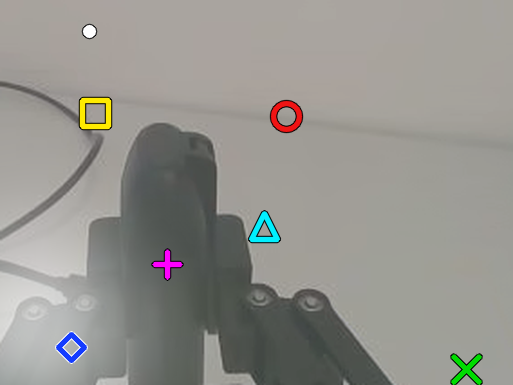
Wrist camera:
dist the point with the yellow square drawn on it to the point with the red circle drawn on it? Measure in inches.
5.8 inches
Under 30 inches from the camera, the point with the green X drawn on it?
yes
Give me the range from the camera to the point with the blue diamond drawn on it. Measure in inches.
5.5 inches
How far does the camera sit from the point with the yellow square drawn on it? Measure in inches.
20.8 inches
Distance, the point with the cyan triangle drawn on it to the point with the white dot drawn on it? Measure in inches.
8.2 inches
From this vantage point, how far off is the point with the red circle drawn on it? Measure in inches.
22.0 inches
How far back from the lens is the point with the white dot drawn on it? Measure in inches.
20.6 inches
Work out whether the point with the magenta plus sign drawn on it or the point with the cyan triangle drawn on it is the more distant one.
the point with the cyan triangle drawn on it
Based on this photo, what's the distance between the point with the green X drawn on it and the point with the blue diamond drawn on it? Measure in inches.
11.5 inches
